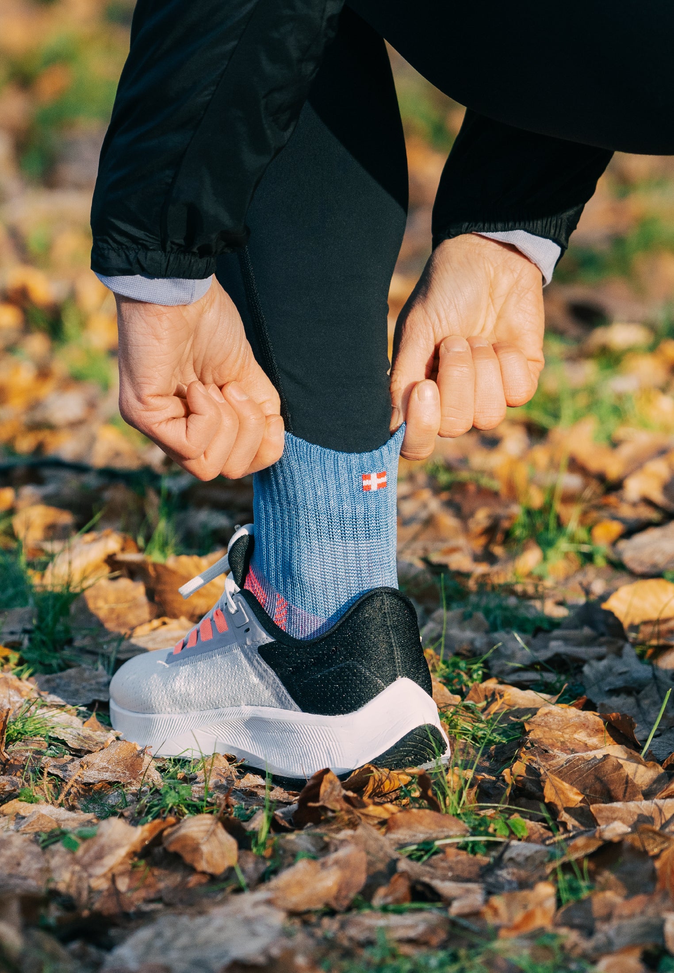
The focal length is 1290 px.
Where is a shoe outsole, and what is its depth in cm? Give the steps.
Location: (300, 734)
Endpoints: (116, 728), (443, 734)
Size in the image = sqrt((443 - 116)^2 + (734 - 728)^2) = 327 px
True size: about 24.9 cm
Depth = focal length * true size / size in the image = 1290 * 24.9 / 327 = 98.2 cm
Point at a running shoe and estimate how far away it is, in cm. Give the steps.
Location: (285, 685)
Endpoints: (113, 679), (429, 691)
Size in the image = sqrt((429 - 113)^2 + (691 - 679)^2) = 316 px
True size: about 24.4 cm
Depth = focal length * true size / size in the image = 1290 * 24.4 / 316 = 99.6 cm
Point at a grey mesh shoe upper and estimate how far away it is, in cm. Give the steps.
Location: (204, 669)
Endpoints: (110, 691), (272, 640)
Size in the image = sqrt((272 - 110)^2 + (691 - 640)^2) = 170 px
True size: about 13.8 cm
Depth = focal length * true size / size in the image = 1290 * 13.8 / 170 = 104.7 cm
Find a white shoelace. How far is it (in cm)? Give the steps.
Location: (216, 574)
Endpoints: (188, 597), (251, 524)
Size in the image = sqrt((251 - 188)^2 + (597 - 524)^2) = 96 px
True size: about 8.2 cm
Depth = focal length * true size / size in the image = 1290 * 8.2 / 96 = 110.2 cm
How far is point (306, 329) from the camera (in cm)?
96.2
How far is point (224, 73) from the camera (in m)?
0.807
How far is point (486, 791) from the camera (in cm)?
95.9
